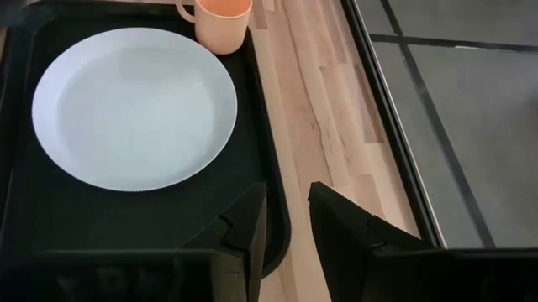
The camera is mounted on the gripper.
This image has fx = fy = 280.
Can you tell me if the plate near (135, 110) is right or left of the tray near (25, 210) in this shot?
=> right
In the frame, which way do you look from the plate near (135, 110) to find the tray near (25, 210): down or up?
=> down
If the gripper travels 64 cm the way it's pointing, do its fingertips stop short of the point level with the plate near (135, 110)?
=> no
